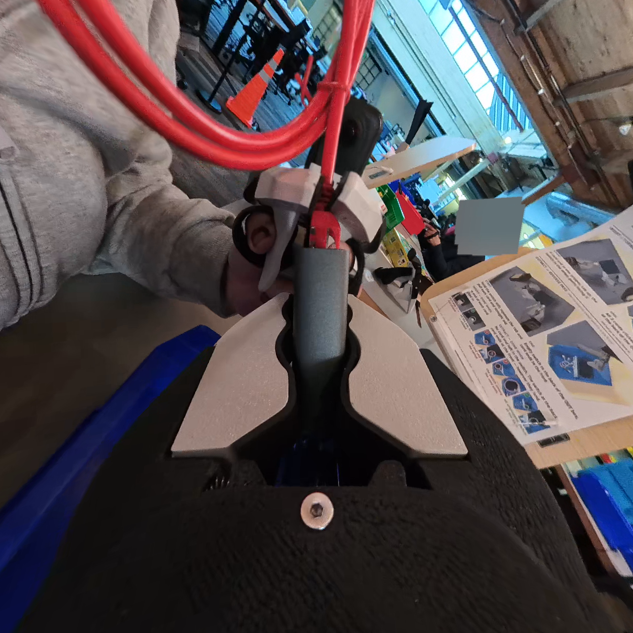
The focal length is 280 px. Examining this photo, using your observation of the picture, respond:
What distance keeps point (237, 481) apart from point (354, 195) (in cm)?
9.8

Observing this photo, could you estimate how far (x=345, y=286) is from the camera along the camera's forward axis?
94 millimetres

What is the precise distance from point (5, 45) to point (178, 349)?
188 mm

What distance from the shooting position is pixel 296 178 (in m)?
0.10

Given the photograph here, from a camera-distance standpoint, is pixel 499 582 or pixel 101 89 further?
pixel 101 89

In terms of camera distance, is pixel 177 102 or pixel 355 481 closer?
pixel 177 102

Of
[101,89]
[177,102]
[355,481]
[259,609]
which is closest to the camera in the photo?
[259,609]

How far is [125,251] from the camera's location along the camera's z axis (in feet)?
0.81

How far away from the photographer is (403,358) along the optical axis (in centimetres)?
8.9

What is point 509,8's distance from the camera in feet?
13.08

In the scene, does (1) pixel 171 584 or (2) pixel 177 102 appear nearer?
(1) pixel 171 584

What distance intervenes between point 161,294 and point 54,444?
137 millimetres

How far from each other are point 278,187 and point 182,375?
0.249ft

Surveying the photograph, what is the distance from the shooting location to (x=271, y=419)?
7.0 centimetres

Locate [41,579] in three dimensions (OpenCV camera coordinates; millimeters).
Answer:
(-166, 158, 172)

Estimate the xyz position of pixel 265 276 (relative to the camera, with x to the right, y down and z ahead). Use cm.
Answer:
(-2.7, -2.1, 14.8)

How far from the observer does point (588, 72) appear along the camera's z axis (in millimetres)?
3907

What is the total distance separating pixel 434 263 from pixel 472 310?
1539mm

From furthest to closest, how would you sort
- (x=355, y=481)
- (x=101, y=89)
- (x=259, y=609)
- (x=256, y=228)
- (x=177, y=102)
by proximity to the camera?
(x=101, y=89)
(x=256, y=228)
(x=355, y=481)
(x=177, y=102)
(x=259, y=609)

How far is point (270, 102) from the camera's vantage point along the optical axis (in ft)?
13.75

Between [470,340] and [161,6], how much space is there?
0.56 meters

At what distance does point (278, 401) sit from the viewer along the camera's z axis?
75 mm

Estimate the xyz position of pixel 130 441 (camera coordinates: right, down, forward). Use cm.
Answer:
(-4.3, 2.9, 6.6)
